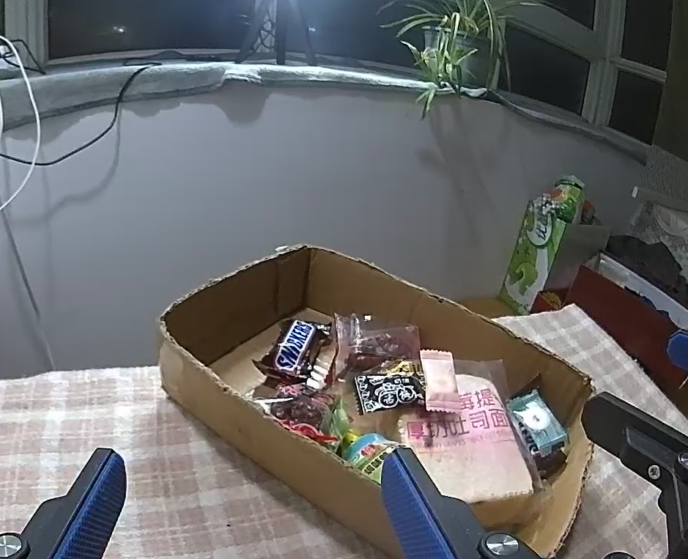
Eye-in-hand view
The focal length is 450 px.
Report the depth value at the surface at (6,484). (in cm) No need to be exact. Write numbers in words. nineteen centimetres
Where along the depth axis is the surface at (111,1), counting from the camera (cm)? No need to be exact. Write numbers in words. one hundred three centimetres
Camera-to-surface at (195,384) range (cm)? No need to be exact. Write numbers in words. twenty-four centimetres
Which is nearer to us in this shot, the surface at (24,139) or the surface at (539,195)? the surface at (24,139)
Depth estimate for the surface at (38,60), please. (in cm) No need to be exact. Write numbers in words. ninety-eight centimetres
